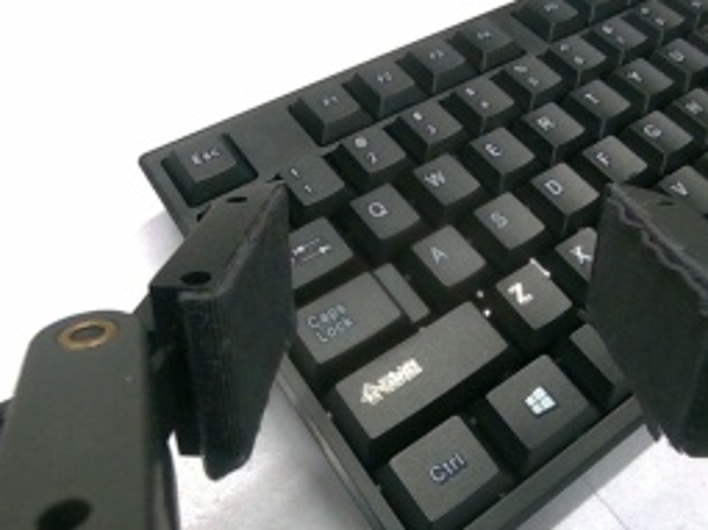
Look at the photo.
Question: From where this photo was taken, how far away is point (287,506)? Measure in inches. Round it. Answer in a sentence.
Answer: Along the camera's viewing axis, point (287,506) is 5 inches out.

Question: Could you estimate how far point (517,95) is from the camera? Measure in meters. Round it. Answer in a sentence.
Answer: Seen from the camera, point (517,95) lies at a depth of 0.17 meters.

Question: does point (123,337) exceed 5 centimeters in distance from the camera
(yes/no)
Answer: Yes

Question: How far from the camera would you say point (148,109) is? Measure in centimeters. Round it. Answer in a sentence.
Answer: The estimated depth of point (148,109) from the camera is 20 centimeters.

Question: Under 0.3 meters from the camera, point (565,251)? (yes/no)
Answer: Yes

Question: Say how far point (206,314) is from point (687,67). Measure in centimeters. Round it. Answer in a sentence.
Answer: The Euclidean distance from point (206,314) to point (687,67) measures 17 centimeters.

